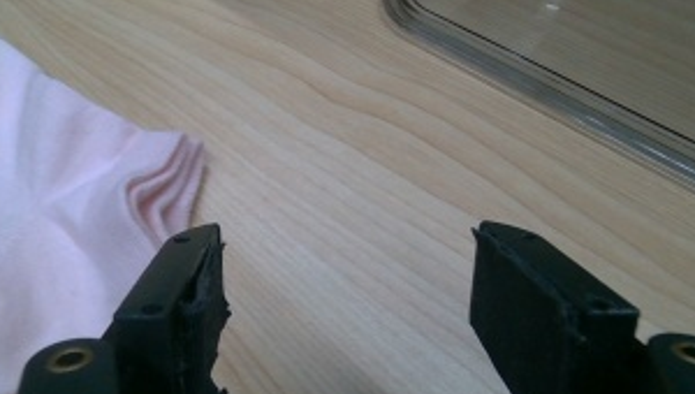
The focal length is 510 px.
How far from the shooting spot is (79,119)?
171mm

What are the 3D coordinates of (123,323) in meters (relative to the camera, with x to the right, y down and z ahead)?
(-0.029, 0.017, 0.063)

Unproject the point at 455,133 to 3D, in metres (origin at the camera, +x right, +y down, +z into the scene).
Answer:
(0.039, -0.023, 0.189)

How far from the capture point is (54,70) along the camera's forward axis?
0.195 meters

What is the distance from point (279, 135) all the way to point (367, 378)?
92 millimetres

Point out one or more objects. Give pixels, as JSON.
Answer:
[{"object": "clear tray", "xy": [559, 86]}]

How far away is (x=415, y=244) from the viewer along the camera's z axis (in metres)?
0.158

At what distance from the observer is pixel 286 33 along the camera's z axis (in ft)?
0.718

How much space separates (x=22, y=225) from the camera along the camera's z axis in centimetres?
14.8

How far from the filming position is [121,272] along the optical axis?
0.140m

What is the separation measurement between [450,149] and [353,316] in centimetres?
7.4

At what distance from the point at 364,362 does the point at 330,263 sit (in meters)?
0.032

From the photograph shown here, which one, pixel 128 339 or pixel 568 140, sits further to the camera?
pixel 568 140

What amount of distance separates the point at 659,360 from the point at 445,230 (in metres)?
0.098

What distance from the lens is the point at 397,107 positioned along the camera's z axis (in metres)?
0.195

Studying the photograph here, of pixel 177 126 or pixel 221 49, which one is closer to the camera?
pixel 177 126

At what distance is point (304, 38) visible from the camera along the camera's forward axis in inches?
8.56
